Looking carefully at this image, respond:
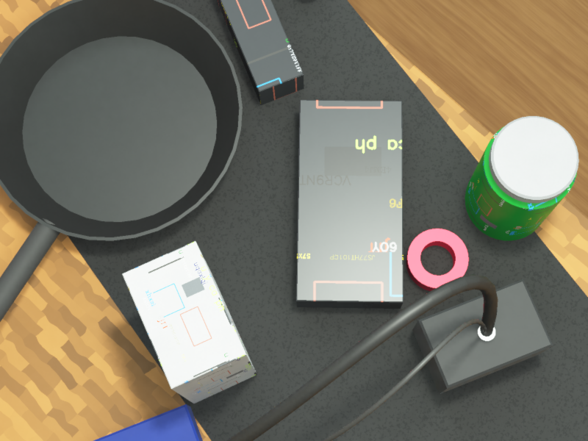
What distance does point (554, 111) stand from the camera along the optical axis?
1901 mm

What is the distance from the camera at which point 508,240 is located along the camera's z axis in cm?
101.8

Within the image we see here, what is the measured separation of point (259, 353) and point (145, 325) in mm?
178

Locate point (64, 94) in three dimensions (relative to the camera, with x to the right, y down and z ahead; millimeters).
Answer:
(-221, -121, 1057)

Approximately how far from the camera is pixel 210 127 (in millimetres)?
1046

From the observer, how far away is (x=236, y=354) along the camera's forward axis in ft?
2.75

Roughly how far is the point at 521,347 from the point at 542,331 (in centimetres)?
2.3

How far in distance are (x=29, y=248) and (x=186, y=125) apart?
0.19 metres

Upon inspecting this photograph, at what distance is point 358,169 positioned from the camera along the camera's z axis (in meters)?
1.00

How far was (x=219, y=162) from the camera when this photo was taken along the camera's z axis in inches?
39.86

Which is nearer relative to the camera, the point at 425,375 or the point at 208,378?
the point at 208,378

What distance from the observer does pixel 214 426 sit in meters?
0.98

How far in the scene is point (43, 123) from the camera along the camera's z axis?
1.05m

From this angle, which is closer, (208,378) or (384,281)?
(208,378)

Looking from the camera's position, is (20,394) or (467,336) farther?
(20,394)

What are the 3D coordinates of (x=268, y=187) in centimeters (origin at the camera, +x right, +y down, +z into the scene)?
(-2.4, -3.1, 103.5)

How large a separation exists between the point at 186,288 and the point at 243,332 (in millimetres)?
163

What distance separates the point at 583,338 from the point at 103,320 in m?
0.44

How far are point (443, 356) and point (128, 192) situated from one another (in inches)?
13.05

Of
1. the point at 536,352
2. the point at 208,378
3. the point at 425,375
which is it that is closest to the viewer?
the point at 208,378

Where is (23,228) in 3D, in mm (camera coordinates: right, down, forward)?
(-254, 8, 1031)

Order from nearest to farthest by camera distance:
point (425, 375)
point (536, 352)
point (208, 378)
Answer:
point (208, 378) < point (536, 352) < point (425, 375)

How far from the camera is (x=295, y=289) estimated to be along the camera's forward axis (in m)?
1.01
